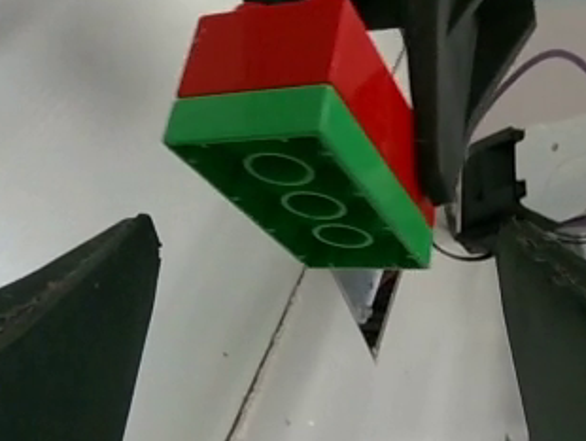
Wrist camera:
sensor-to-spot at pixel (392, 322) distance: 688 mm.
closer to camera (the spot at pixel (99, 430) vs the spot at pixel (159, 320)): The spot at pixel (99, 430).
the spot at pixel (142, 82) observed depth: 417 mm.
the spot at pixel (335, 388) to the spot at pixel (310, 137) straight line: 479 mm.
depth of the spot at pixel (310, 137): 121 mm.
